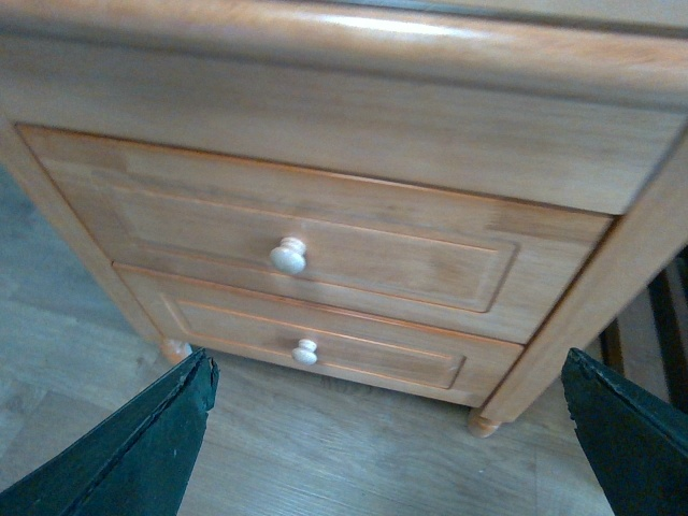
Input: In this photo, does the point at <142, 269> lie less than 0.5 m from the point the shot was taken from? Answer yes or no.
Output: yes
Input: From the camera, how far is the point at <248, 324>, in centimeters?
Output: 42.2 cm
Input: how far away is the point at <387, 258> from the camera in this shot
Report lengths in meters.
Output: 0.291 m
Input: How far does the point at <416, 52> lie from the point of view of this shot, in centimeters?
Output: 16.7 cm
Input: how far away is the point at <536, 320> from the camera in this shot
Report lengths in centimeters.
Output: 30.7 cm
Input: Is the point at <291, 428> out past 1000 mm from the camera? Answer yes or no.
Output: no
